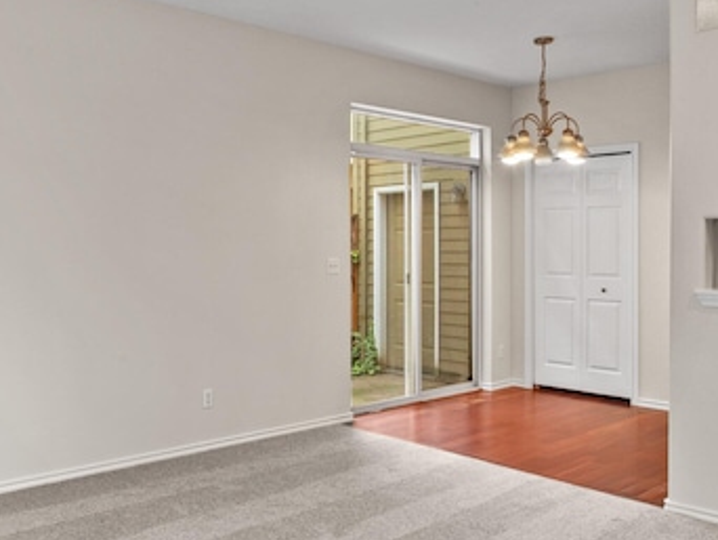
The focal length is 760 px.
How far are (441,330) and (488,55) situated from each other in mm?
2380

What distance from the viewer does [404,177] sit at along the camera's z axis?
258 inches

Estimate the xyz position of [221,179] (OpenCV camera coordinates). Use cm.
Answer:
(-90, -59, 485)

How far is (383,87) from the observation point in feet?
19.7

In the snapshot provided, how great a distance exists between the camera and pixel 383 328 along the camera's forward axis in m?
6.61

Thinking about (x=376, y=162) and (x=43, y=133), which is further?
(x=376, y=162)

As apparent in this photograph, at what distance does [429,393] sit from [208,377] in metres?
2.43

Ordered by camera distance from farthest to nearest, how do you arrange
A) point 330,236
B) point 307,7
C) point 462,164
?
point 462,164, point 330,236, point 307,7

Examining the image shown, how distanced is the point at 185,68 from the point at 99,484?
8.34 feet

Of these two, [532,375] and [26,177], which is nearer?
[26,177]

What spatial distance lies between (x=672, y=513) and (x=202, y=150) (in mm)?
3266

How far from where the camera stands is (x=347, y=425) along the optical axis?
5.63 m

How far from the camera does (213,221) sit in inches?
189

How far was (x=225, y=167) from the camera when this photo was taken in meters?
4.87

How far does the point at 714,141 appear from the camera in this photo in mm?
3892

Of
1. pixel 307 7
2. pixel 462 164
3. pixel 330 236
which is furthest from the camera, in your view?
pixel 462 164

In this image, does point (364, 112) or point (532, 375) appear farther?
point (532, 375)

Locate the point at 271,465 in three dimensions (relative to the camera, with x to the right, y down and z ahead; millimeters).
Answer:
(-532, 1163, 4523)

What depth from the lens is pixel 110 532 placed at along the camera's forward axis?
3377 millimetres

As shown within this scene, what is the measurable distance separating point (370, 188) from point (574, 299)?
209cm

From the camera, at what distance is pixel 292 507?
150 inches

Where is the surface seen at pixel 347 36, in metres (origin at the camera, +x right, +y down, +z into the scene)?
(-0.10, -1.66, 5.38)

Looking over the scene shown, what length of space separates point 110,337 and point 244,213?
126 cm
